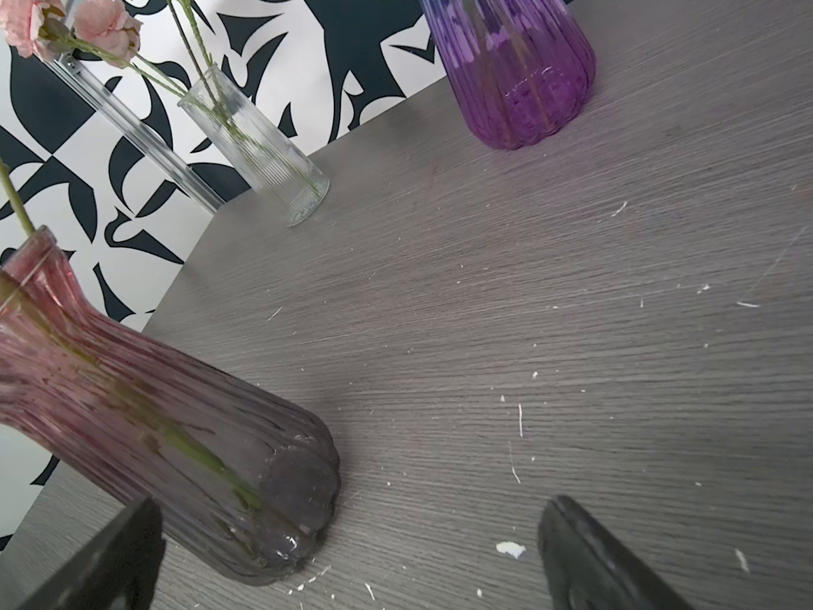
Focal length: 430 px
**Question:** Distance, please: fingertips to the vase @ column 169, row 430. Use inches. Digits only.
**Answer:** 6

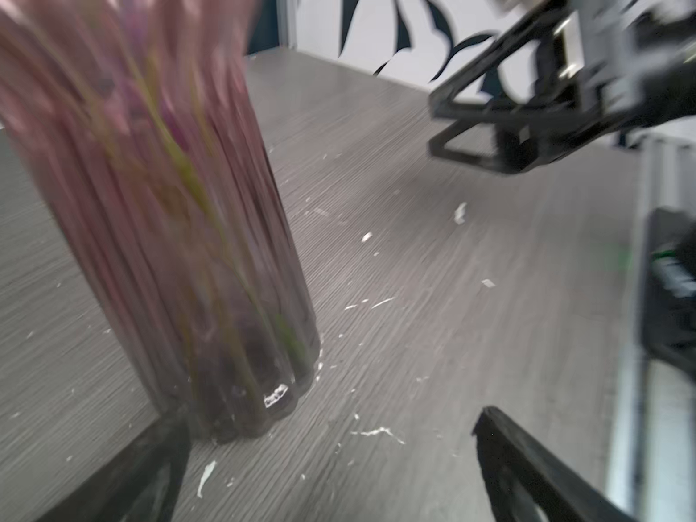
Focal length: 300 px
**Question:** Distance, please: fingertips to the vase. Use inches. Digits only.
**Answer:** 5

